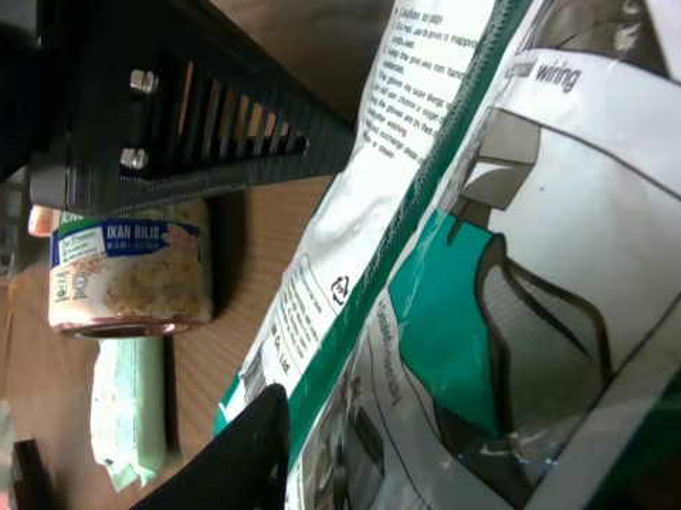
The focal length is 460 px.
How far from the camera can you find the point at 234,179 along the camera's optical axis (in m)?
0.148

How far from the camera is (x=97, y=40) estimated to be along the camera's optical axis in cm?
11.2

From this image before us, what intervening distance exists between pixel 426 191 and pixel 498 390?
0.199 feet

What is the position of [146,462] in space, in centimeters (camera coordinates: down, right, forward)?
(10.9, -10.1, 24.8)

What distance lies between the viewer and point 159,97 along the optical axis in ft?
0.430

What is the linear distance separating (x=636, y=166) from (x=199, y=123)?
11.6 cm

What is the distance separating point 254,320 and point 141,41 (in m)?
0.118

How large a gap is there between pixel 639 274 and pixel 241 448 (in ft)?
0.208

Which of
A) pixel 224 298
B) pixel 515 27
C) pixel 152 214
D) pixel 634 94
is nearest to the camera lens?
pixel 634 94

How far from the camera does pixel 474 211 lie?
8.6cm

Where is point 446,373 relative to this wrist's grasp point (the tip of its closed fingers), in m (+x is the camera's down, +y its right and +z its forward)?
(-0.013, 0.012, -0.012)

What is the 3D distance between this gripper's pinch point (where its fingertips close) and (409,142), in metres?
0.075

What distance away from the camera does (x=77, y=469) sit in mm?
430

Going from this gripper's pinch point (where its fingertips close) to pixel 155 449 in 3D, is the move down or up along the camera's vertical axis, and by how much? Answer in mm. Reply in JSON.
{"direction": "down", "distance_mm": 70}

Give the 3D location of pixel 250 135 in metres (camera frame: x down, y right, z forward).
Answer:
(-0.039, -0.029, 0.153)

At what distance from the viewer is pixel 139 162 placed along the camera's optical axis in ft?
0.441

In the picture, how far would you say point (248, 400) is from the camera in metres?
0.192

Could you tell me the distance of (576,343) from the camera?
0.066m

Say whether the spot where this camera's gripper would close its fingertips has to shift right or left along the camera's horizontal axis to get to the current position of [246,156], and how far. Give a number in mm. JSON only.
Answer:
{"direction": "left", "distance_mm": 36}

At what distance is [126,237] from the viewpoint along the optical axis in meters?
0.192

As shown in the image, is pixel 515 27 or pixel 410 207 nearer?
pixel 515 27

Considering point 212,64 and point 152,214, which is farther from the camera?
point 152,214

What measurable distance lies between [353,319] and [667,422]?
9.0 cm

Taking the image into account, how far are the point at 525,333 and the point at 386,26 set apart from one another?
118mm

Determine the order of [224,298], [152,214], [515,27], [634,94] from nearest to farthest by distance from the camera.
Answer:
[634,94] → [515,27] → [152,214] → [224,298]

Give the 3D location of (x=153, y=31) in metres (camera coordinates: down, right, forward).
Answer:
(-0.055, -0.046, 0.116)

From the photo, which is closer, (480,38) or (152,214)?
(480,38)
